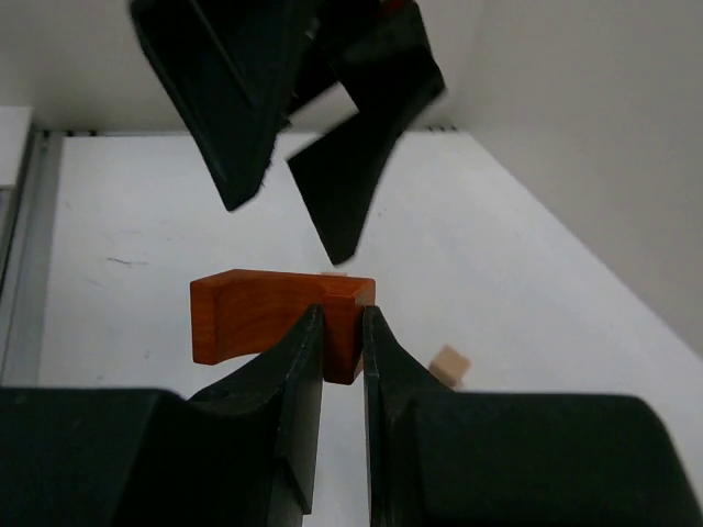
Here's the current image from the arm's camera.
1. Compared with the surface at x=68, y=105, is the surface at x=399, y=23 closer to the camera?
Yes.
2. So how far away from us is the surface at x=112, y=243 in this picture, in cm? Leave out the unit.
47.5
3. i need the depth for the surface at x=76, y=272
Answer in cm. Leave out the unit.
43.6
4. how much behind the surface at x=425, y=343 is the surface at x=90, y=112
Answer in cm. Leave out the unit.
19.5
